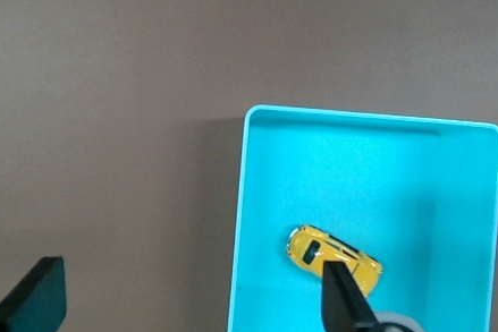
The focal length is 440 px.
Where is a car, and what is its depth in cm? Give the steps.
Pixel: (312, 247)
Edge pixels: (288, 238), (378, 279)
Span in pixels = √((378 - 288)² + (279 - 238)²) = 99 px
True span ≈ 10.4 cm
Distance = focal length × true span / span in pixels = 440 × 10.4 / 99 = 46.2 cm
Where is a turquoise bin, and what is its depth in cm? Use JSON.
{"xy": [403, 187], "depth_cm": 49.9}
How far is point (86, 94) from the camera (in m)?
0.51
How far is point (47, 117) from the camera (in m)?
0.51
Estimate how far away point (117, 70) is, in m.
0.51
